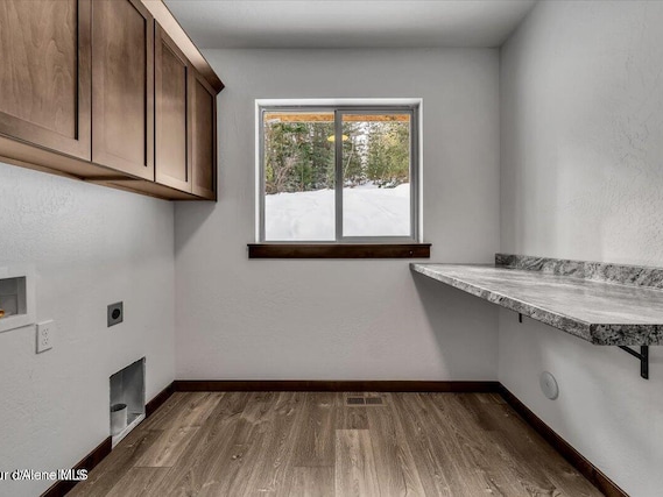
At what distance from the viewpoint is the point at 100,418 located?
6.18 ft

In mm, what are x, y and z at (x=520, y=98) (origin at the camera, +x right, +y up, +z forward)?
(1166, 927, 2404)

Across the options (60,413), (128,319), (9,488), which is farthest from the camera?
(128,319)

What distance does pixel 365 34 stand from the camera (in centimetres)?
249

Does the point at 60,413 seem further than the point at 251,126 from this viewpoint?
No

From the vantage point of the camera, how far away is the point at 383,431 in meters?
2.11

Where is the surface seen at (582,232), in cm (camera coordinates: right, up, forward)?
(115, 7, 178)

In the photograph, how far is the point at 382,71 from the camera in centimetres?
269

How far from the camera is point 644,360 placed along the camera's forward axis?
136cm

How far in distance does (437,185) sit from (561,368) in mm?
1348

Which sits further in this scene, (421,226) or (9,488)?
(421,226)

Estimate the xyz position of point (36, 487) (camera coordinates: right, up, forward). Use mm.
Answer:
(-1095, -889, 1490)

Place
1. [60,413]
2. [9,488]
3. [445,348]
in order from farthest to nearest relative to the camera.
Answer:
[445,348] > [60,413] > [9,488]

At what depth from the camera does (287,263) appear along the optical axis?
271 cm

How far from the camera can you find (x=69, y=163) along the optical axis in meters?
1.39

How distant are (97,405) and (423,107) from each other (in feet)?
8.40

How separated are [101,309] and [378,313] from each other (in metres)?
1.63

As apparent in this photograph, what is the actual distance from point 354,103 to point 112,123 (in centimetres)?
174

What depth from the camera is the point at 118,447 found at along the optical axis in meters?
1.99

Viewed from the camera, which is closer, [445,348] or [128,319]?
[128,319]

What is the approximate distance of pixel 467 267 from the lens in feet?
7.66

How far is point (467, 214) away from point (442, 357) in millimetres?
1002

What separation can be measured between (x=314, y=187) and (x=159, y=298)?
1.27 m
